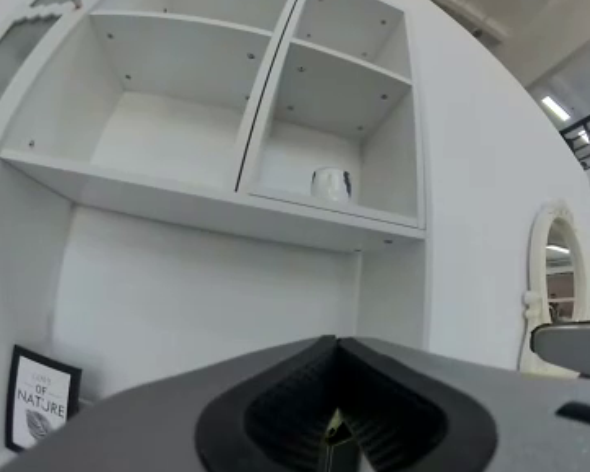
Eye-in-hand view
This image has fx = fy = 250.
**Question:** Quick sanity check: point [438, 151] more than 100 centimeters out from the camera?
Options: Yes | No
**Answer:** No

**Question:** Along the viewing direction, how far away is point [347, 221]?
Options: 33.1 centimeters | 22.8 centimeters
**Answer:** 33.1 centimeters

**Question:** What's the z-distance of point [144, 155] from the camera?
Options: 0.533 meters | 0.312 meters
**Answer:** 0.533 meters

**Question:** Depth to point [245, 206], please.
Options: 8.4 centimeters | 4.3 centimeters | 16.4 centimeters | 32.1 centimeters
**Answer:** 32.1 centimeters

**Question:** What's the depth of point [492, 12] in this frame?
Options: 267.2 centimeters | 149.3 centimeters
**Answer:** 267.2 centimeters

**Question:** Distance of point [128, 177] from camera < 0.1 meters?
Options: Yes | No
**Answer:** No

